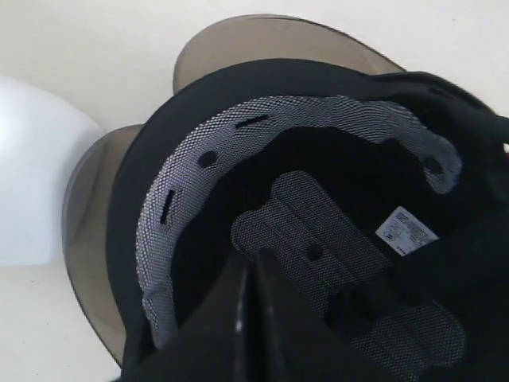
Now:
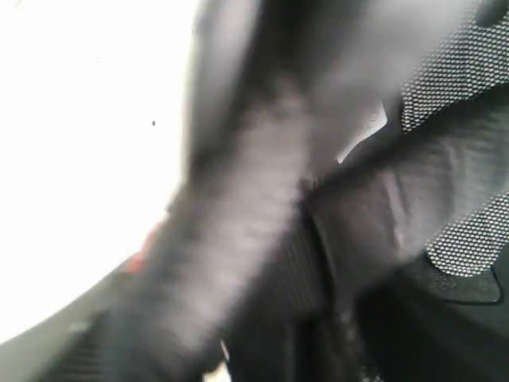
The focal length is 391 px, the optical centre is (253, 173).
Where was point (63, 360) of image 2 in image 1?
on the gripper
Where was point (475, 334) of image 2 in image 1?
on the gripper
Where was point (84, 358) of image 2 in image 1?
on the gripper
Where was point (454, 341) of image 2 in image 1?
on the gripper
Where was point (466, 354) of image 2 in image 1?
on the gripper
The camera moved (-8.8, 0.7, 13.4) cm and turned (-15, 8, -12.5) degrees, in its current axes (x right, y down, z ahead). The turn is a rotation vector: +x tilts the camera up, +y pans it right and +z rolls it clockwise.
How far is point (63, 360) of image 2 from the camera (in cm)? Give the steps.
In image 1: it moves with the camera, so can't triangulate
Depth ≈ 6.5 cm
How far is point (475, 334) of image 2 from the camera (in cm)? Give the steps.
In image 1: it moves with the camera, so can't triangulate
Depth ≈ 7.5 cm
